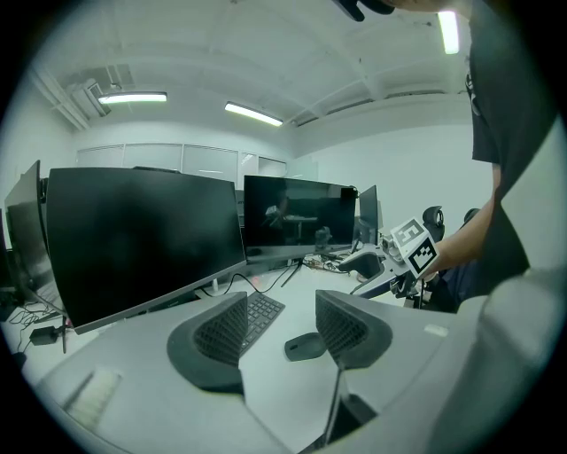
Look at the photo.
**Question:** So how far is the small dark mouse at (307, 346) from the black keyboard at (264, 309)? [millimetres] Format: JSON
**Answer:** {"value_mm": 178}

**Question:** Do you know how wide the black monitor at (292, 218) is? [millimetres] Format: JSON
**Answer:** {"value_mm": 358}

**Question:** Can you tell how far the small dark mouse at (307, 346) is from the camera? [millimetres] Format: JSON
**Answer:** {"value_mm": 263}

